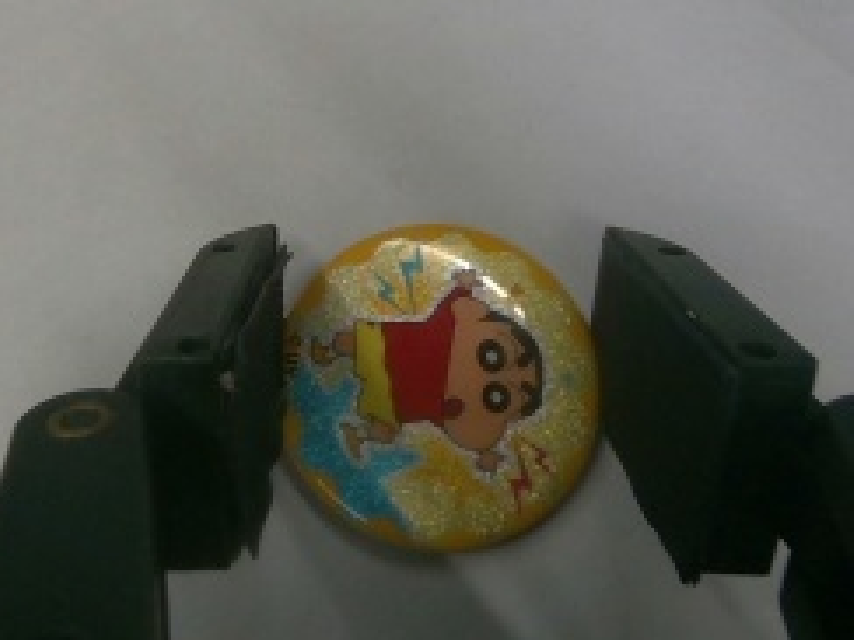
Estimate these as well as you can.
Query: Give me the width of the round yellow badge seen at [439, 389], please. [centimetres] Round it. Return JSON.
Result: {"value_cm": 4}
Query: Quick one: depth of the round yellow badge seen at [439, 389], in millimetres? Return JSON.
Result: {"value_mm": 87}
